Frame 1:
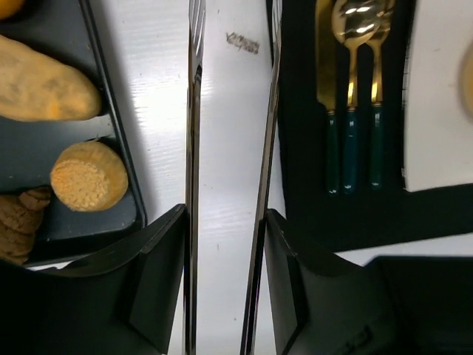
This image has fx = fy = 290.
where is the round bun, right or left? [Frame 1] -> Left.
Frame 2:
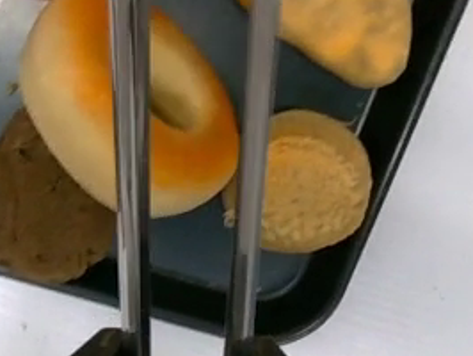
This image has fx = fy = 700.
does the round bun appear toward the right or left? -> Left.
